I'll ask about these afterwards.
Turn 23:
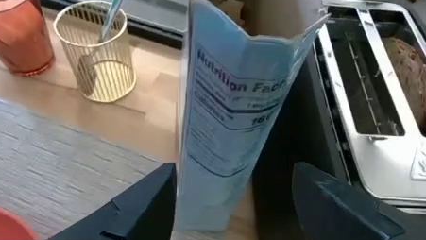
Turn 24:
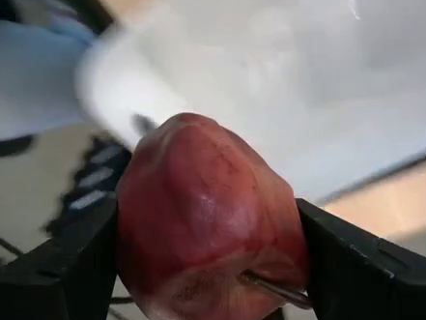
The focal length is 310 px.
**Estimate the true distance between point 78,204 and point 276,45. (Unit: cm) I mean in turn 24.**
Best guess: 25.5 centimetres.

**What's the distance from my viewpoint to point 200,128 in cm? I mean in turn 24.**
Somewhere near 9.4 centimetres.

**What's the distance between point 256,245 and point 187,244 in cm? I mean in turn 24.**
Somewhere around 1.7 centimetres.

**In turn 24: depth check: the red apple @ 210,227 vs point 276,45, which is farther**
That would be point 276,45.

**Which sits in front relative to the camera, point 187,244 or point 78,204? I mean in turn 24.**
That would be point 187,244.

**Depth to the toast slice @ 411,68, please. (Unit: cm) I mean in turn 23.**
The depth is 24.0 centimetres.

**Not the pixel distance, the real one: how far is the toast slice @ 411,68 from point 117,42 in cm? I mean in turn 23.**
Looks like 29.3 centimetres.

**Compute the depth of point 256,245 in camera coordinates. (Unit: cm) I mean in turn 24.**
That's 8.0 centimetres.

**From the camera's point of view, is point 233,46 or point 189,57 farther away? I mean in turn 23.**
That would be point 189,57.

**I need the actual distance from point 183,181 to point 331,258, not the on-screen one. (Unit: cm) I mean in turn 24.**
I get 4.3 centimetres.

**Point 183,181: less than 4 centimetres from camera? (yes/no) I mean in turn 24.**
no

